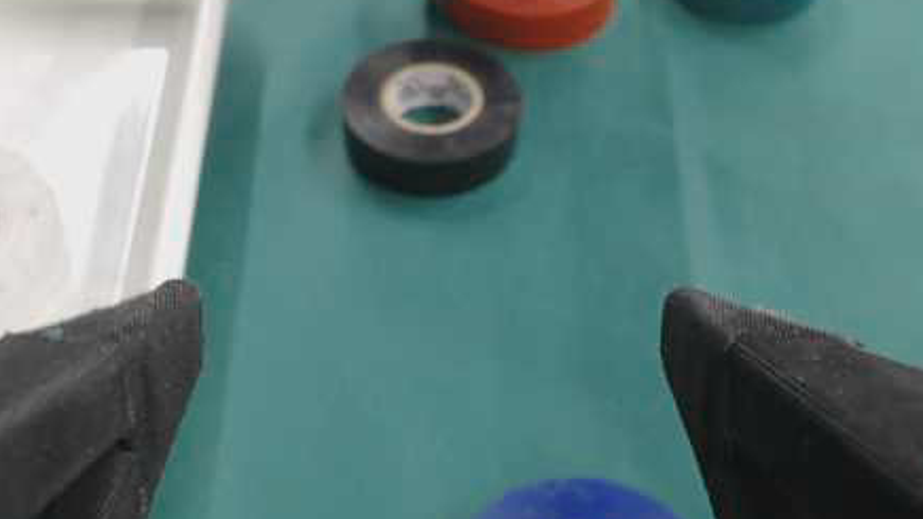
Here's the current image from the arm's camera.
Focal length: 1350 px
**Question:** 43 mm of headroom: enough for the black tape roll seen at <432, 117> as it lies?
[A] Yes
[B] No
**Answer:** A

